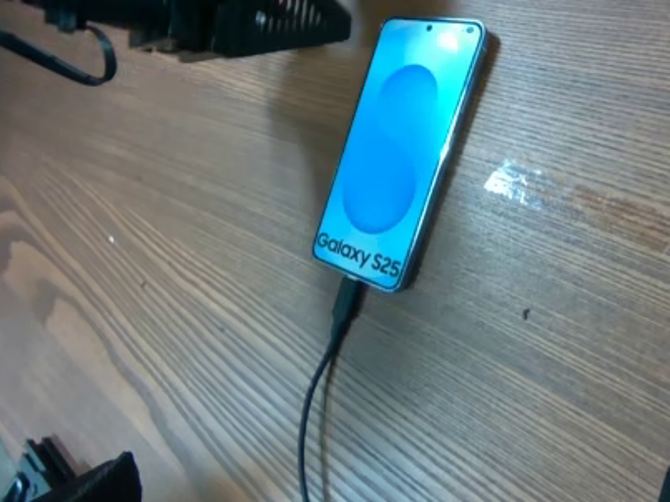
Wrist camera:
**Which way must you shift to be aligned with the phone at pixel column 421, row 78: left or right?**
right

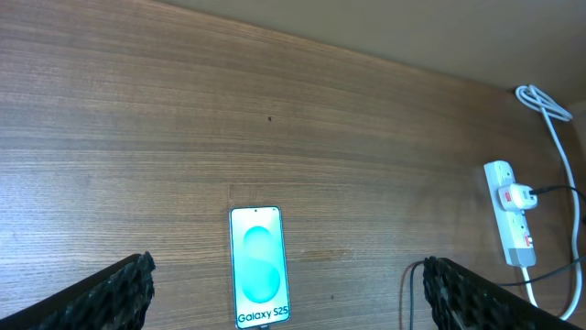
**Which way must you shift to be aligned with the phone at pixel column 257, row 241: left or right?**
left

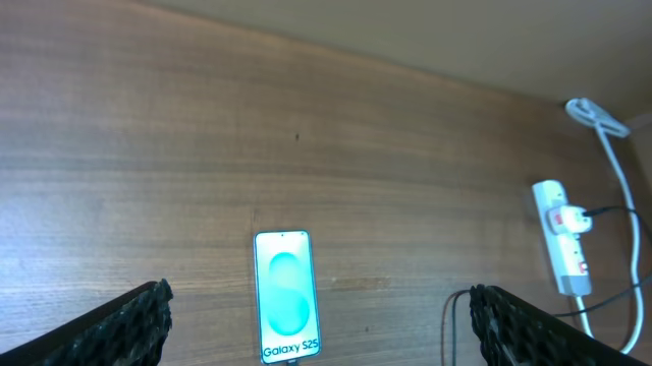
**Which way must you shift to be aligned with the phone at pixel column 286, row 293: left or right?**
left

